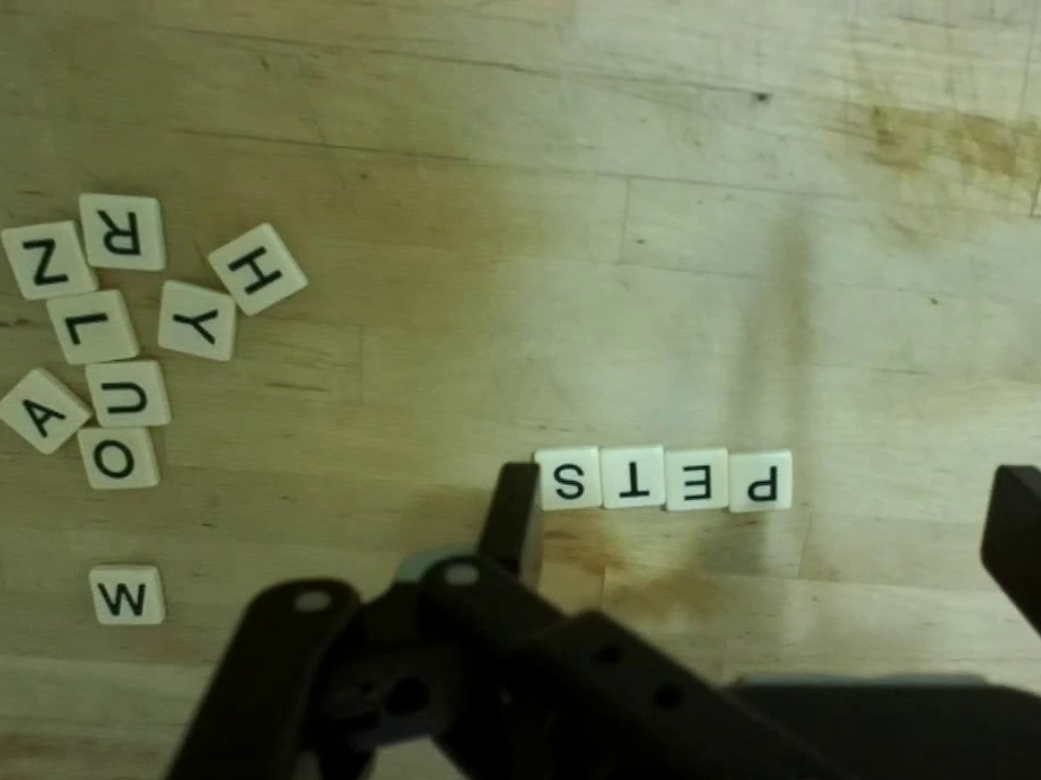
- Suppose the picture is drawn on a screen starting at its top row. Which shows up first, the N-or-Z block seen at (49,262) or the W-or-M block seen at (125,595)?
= the N-or-Z block
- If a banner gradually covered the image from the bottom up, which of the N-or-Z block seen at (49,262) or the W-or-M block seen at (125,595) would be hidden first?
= the W-or-M block
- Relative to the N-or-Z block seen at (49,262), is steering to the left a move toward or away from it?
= toward
